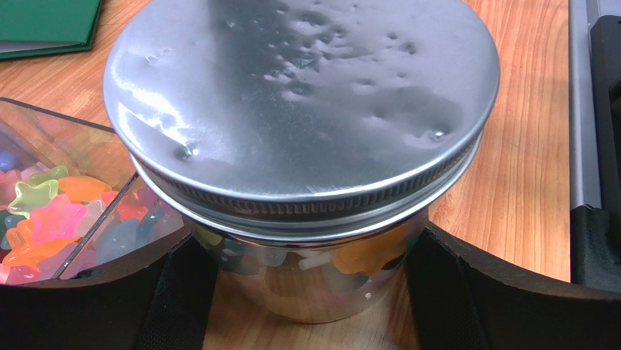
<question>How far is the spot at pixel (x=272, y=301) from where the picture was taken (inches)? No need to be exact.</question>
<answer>~4 in</answer>
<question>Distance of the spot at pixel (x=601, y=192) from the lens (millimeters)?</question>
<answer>~160 mm</answer>
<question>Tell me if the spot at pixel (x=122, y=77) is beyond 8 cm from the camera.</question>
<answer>no</answer>
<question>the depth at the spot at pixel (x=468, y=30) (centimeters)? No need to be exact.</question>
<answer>~7 cm</answer>
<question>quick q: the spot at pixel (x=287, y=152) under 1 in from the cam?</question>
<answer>no</answer>
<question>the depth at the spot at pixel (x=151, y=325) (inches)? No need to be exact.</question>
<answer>~3 in</answer>
